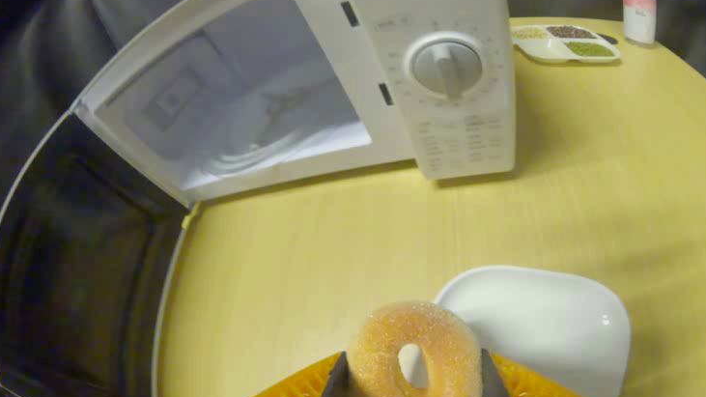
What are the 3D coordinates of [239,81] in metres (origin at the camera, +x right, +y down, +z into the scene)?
(-0.210, -0.237, 0.489)

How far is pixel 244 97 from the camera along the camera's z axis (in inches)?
18.31

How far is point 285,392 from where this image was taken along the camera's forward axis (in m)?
0.096

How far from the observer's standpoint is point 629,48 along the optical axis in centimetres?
28.4

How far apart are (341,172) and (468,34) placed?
217 millimetres

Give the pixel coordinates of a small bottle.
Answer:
(640, 8)

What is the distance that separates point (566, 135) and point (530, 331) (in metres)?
0.214

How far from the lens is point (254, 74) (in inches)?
18.99

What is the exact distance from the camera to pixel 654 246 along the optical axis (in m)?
0.146

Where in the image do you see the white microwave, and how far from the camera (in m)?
[422, 42], 0.151 m

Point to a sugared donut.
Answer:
(413, 370)

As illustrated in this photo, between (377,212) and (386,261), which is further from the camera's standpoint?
(377,212)

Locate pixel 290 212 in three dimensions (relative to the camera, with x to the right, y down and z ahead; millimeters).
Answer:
(-68, 16, 326)

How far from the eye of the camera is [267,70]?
0.474m

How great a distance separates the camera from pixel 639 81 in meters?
0.241

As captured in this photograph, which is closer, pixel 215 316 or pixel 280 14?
pixel 215 316

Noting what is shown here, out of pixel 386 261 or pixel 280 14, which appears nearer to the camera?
pixel 386 261

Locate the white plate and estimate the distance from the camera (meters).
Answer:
[555,327], 0.149 meters

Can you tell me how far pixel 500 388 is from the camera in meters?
0.085

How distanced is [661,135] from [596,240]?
176mm

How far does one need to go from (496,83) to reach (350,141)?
15.4cm
